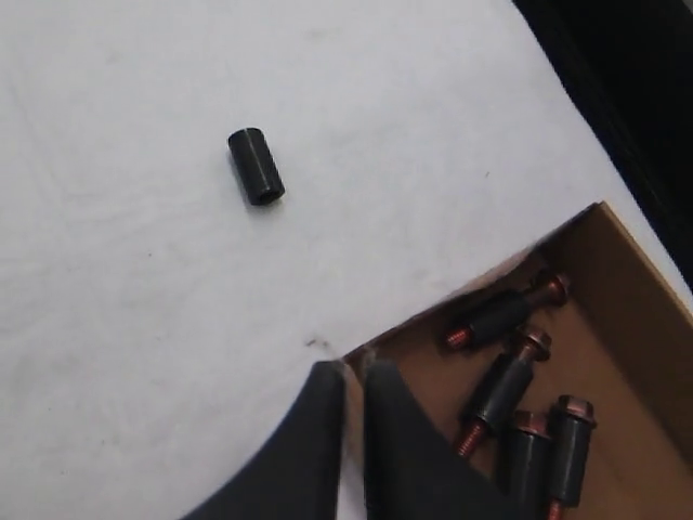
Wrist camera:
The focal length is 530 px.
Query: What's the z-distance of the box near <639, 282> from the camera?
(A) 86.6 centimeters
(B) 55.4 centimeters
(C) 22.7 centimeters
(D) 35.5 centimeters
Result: C
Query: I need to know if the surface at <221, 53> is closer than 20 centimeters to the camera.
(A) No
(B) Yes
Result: A
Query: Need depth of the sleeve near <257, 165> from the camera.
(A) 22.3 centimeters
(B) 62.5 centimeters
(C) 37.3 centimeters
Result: A
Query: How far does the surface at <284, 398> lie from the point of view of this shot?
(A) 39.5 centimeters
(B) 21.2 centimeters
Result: B
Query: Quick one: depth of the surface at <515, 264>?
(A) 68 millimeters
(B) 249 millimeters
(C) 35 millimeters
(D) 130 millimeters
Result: B
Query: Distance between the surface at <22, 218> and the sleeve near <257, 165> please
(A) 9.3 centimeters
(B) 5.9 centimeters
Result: A
